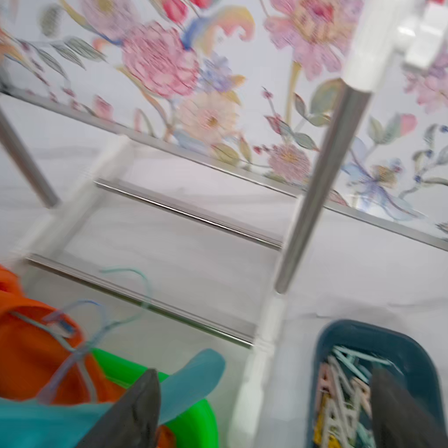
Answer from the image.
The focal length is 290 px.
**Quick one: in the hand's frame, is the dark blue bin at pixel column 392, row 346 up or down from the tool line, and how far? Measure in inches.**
It's 9.7 in down.

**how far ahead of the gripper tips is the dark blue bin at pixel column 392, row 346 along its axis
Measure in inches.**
The dark blue bin at pixel column 392, row 346: 9.4 in.

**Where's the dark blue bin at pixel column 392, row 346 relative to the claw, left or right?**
Right, I think.

